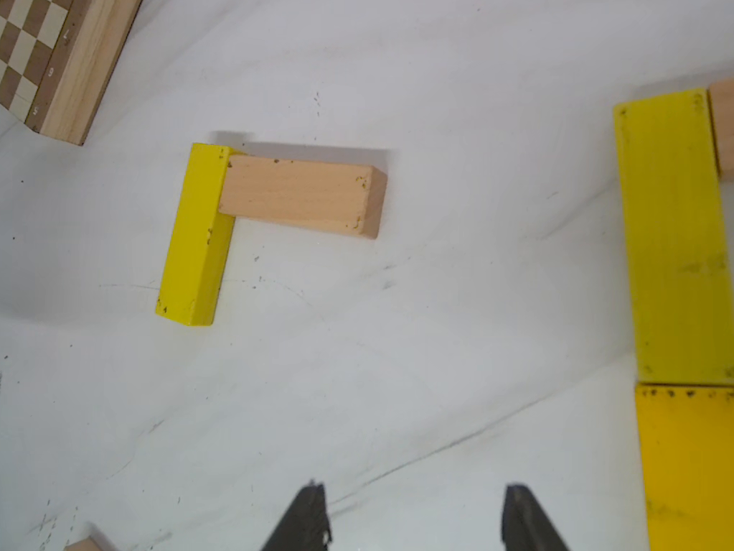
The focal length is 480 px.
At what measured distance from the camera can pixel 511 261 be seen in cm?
18.8

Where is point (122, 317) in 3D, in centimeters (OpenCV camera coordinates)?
(-14.5, 2.2, 30.6)

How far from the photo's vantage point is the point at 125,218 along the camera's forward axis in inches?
12.39

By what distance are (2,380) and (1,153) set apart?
0.549ft

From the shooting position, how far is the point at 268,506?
0.236 meters

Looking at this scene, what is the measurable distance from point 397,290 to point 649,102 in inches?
4.66

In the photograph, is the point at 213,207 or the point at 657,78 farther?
the point at 213,207

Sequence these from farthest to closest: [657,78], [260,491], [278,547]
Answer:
[260,491] > [657,78] > [278,547]

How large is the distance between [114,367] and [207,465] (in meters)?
0.092

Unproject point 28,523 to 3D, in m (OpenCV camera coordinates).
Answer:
(-0.209, 0.143, 0.331)

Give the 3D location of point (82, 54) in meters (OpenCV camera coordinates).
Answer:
(-0.182, -0.134, 0.320)

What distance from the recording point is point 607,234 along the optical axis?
17.0 cm

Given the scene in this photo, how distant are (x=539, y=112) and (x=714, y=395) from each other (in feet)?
0.371

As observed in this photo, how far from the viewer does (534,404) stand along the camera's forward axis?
0.586ft

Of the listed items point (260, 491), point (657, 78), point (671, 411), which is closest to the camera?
point (671, 411)

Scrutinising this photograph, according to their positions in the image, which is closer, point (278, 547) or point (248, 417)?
point (278, 547)

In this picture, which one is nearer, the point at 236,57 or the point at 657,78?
the point at 657,78

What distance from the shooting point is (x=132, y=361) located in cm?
29.6

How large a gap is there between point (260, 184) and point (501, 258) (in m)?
0.123

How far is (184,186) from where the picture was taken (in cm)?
26.6

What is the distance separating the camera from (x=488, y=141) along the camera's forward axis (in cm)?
19.7

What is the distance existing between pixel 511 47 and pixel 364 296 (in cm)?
12.0

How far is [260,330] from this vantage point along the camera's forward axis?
24.9 centimetres
